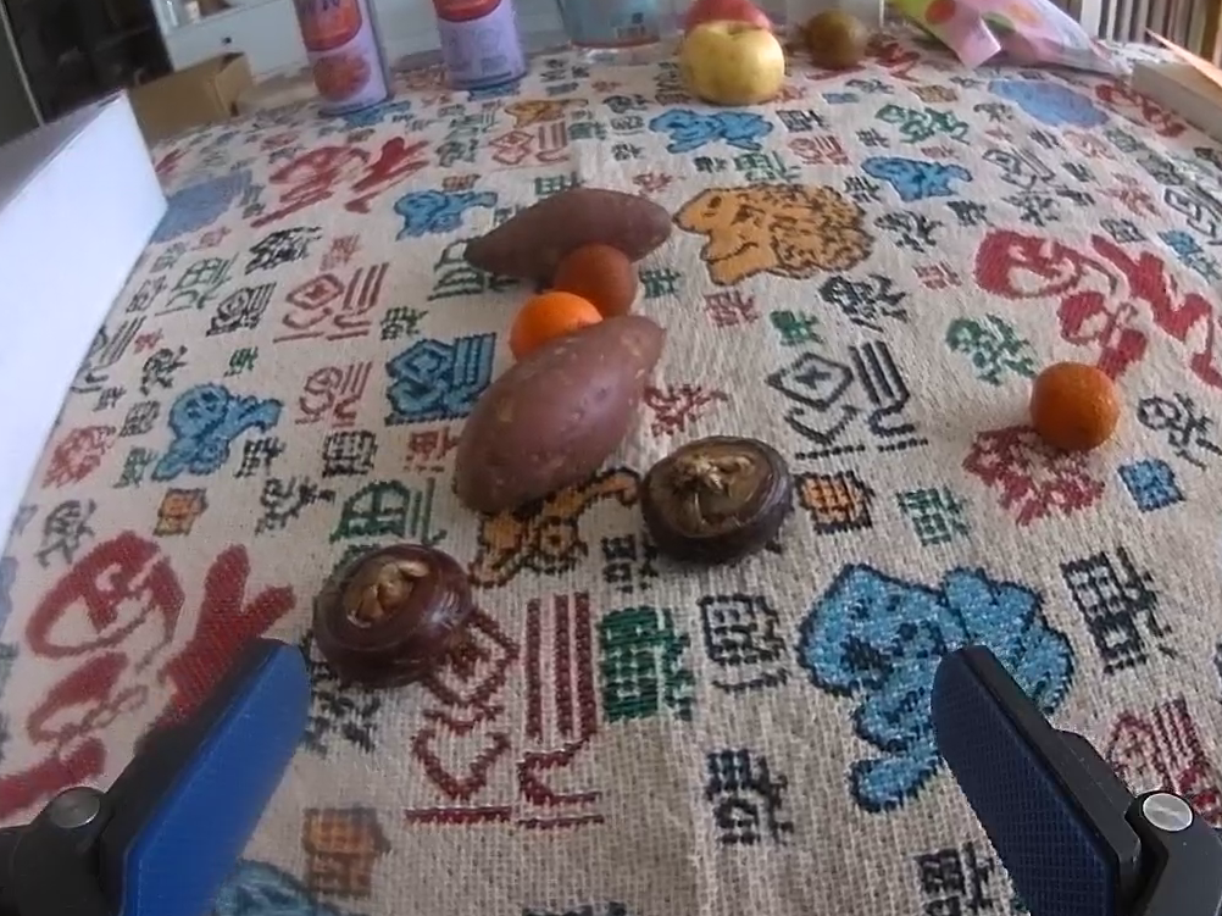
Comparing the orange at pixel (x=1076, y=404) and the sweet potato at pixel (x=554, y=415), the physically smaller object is the orange.
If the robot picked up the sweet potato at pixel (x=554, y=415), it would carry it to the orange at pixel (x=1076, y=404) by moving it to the right in the frame.
